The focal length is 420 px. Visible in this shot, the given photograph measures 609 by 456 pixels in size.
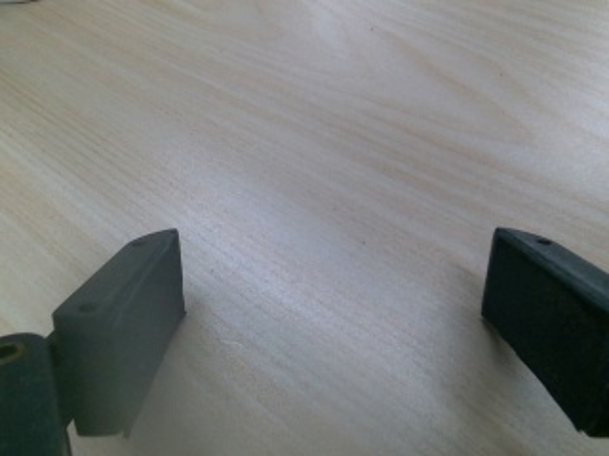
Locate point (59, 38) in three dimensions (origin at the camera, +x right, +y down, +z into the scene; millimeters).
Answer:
(-93, -72, 154)

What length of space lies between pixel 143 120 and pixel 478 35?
126 mm

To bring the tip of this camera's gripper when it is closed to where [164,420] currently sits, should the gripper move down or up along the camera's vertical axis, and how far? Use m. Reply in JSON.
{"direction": "down", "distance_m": 0.037}

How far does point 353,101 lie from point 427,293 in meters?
0.069

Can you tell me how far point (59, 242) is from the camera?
113mm

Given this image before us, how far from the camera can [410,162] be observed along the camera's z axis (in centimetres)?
12.7

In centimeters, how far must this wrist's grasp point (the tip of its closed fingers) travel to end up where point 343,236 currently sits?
0.6

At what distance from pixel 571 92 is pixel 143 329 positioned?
0.153m

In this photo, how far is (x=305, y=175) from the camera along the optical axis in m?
0.125

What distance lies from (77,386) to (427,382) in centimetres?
7.3

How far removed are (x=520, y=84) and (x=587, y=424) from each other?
0.381ft

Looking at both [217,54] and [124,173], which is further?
[217,54]

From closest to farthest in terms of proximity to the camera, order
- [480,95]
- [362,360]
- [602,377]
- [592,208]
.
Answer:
[602,377], [362,360], [592,208], [480,95]

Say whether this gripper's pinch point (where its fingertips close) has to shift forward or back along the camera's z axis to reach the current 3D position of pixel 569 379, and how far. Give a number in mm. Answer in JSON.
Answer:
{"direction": "back", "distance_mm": 44}

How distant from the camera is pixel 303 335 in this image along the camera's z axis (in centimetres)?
10.2

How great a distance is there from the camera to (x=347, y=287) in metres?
0.108

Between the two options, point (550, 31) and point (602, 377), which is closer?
point (602, 377)

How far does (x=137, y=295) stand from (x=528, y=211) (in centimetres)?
10.6

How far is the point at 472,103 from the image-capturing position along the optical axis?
139mm

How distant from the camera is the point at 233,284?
0.108 m

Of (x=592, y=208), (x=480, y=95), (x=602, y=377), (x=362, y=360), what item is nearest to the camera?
(x=602, y=377)

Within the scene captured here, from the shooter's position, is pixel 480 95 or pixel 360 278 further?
pixel 480 95

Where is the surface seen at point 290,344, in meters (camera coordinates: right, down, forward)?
(-0.004, 0.028, 0.101)

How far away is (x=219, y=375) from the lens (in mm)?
97

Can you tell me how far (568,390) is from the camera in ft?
0.225

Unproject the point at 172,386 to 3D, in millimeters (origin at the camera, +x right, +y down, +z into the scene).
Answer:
(-31, 37, 96)

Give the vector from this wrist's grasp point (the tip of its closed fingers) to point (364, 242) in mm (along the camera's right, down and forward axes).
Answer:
(10, -2, 2)
